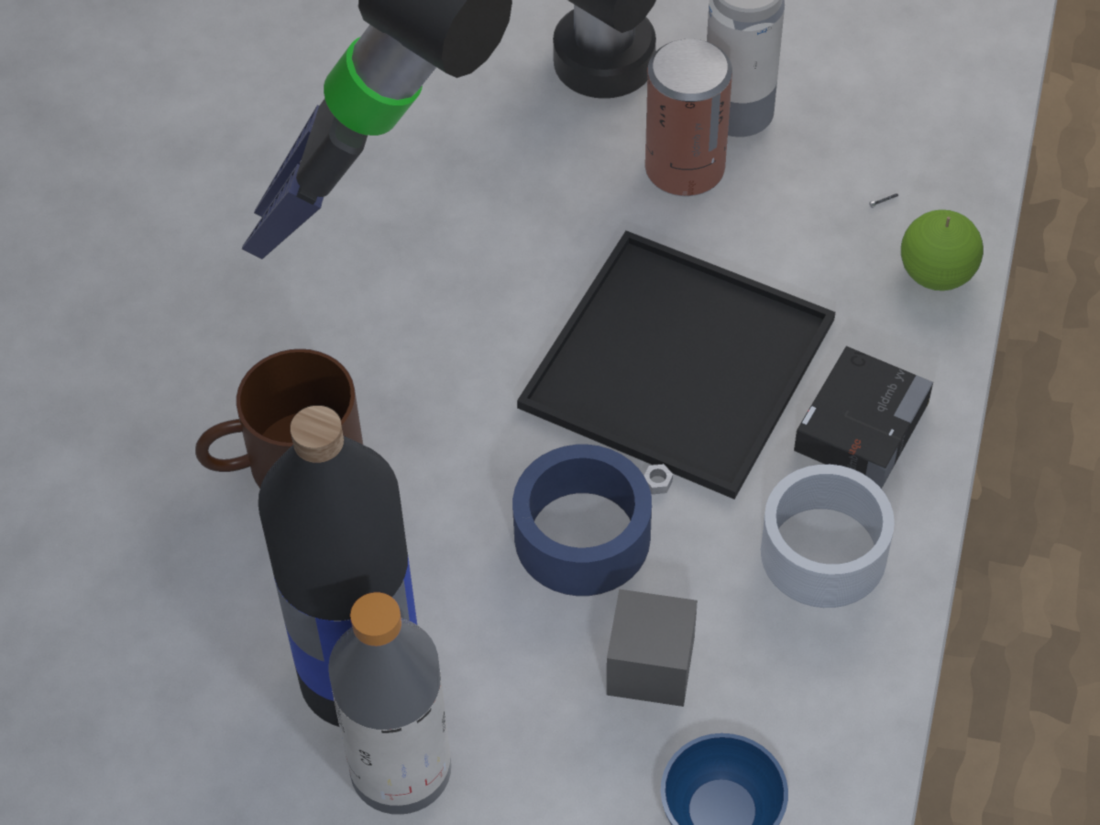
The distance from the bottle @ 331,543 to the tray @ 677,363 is 0.45 m.
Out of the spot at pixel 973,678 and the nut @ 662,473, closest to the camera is the nut @ 662,473.
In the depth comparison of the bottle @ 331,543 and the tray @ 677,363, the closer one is the bottle.
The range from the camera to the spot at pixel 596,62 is 1.85 m.
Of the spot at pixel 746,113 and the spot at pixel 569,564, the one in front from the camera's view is the spot at pixel 569,564.
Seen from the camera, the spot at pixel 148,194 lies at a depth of 1.82 m.
